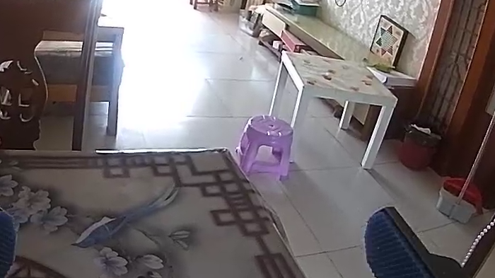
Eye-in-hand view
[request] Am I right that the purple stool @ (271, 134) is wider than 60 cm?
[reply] No
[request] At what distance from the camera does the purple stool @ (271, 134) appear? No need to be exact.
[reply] 207 cm
